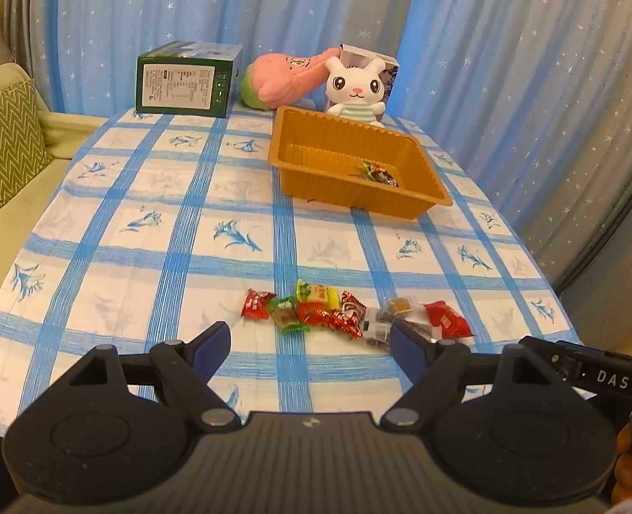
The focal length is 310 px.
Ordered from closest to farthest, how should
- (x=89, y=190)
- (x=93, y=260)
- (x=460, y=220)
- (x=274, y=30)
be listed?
(x=93, y=260) < (x=89, y=190) < (x=460, y=220) < (x=274, y=30)

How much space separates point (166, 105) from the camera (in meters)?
0.547

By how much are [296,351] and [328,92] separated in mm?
547

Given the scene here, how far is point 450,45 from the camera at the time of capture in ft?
2.362

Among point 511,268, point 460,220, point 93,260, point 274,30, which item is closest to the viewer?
point 93,260

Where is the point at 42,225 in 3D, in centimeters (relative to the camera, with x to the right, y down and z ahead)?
(-34.9, -3.8, 28.7)

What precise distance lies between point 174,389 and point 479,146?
3.532ft

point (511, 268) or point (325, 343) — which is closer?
point (325, 343)

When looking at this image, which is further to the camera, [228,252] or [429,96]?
[429,96]

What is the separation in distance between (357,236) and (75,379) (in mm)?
389

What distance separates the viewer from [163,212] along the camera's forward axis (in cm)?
36.7

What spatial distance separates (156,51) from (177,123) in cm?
19.4

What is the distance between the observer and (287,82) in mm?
612

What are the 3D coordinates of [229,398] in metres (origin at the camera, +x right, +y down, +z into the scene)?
(-0.071, 0.118, 0.237)

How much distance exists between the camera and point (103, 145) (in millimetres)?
434

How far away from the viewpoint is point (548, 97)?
747 mm

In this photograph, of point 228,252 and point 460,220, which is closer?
point 228,252

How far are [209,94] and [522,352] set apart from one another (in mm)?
655

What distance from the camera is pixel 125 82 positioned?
881 mm

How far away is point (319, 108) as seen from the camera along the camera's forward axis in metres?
0.760

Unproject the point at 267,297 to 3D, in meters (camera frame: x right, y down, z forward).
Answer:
(-0.047, 0.040, 0.304)

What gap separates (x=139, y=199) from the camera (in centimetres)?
37.1

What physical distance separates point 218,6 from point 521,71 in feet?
3.089
